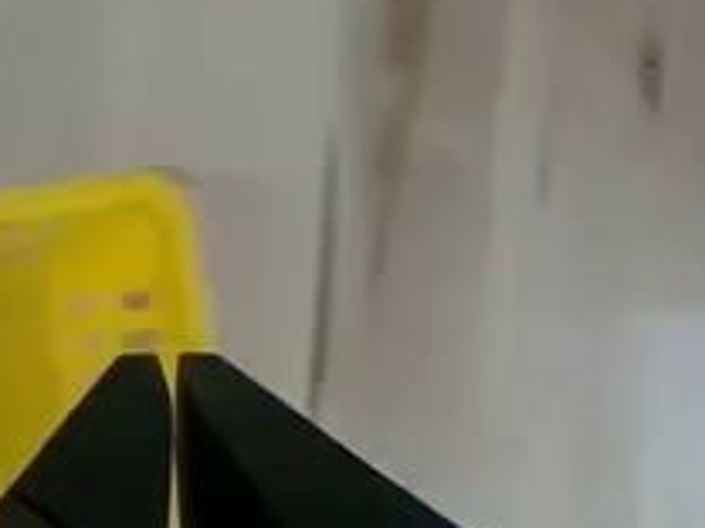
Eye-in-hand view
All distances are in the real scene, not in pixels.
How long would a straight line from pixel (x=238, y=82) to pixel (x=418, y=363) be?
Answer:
Looks like 7.6cm.
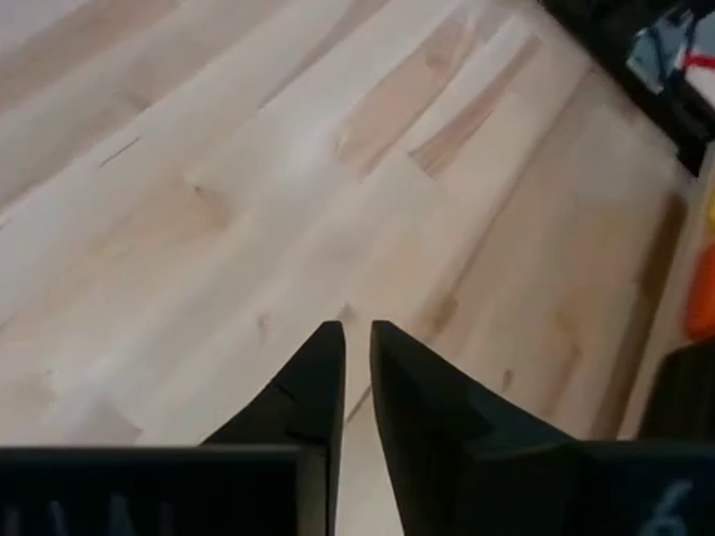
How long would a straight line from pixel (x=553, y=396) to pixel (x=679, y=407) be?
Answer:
Looks like 7.7cm.
